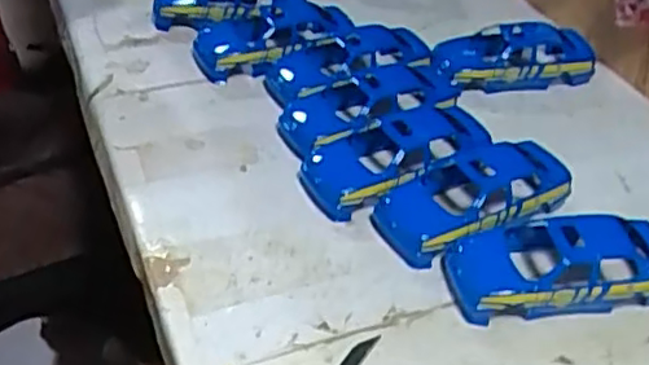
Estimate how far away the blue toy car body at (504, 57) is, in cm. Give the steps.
Endpoints: (432, 61), (593, 50)
Physical span ≈ 12.8 cm
Span in pixels = √((593 − 432)² + (61 − 50)²) = 161 px
Focal length ≈ 770 px
Depth = focal length × physical span ÷ span in pixels = 770 × 12.8 ÷ 161 = 61.2 cm
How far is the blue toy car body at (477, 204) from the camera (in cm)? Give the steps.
Endpoints: (381, 237), (556, 158)
Physical span ≈ 11.9 cm
Span in pixels = √((556 − 381)² + (237 − 158)²) = 192 px
Depth = focal length × physical span ÷ span in pixels = 770 × 11.9 ÷ 192 = 47.7 cm
